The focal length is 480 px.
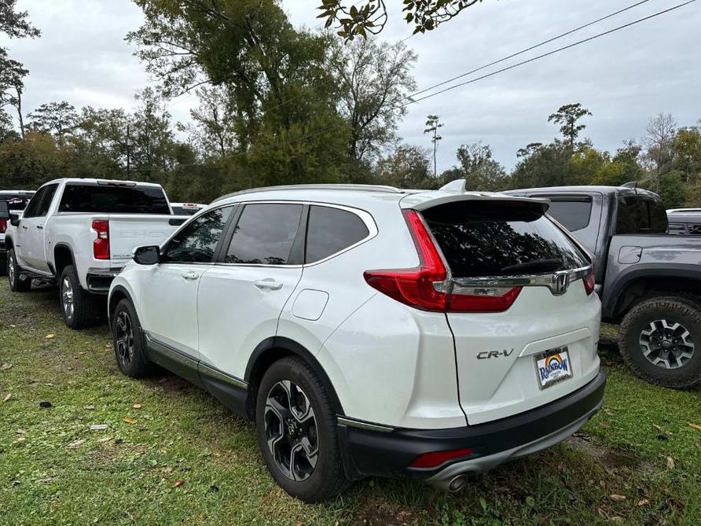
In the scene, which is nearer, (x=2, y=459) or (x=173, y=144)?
(x=2, y=459)

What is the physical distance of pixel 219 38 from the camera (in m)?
25.7

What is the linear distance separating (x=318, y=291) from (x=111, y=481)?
1723mm

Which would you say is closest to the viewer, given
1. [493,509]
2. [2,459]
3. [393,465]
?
[393,465]

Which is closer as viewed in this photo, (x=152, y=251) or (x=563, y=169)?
(x=152, y=251)

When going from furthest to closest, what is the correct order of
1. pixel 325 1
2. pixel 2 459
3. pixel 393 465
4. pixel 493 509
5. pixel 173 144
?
1. pixel 173 144
2. pixel 325 1
3. pixel 2 459
4. pixel 493 509
5. pixel 393 465

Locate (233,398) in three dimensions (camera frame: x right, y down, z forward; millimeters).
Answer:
(-713, 826, 2926)

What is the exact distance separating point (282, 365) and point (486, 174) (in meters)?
58.2

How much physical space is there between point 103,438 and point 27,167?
46919mm

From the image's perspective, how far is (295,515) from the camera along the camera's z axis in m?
2.47

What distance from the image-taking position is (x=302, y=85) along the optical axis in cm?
2645

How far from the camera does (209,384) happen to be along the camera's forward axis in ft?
10.5

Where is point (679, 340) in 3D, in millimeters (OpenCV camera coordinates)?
(2904, 680, 4226)

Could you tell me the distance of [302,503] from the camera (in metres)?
2.54

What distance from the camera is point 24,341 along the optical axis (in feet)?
18.2

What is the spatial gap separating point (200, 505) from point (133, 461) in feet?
2.31

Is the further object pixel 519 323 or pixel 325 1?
pixel 325 1

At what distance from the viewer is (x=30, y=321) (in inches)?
253

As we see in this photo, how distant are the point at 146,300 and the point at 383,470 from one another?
8.78 feet

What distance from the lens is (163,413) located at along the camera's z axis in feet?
12.2

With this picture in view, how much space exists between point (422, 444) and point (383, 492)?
0.83 metres

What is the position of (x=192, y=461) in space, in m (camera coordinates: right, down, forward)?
(-1.00, 1.25, 3.02)

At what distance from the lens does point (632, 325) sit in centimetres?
444
